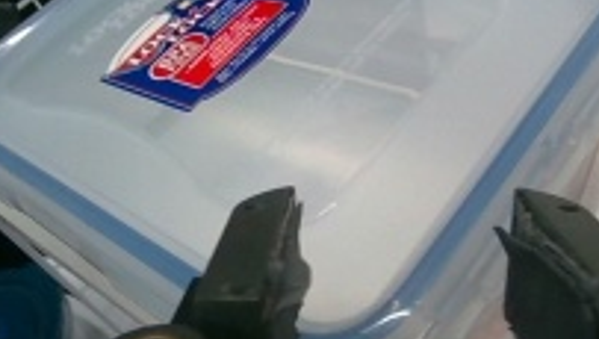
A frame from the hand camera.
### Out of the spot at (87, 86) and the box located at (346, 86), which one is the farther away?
spot at (87, 86)

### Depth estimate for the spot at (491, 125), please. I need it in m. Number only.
0.11

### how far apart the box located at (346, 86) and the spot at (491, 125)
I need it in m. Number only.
0.04

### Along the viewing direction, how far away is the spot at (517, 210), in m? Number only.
0.09

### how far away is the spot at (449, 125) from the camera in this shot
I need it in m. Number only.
0.11

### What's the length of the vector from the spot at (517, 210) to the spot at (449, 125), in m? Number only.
0.02

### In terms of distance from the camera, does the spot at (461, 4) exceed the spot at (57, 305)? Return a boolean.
False

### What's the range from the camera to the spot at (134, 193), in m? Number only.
0.15

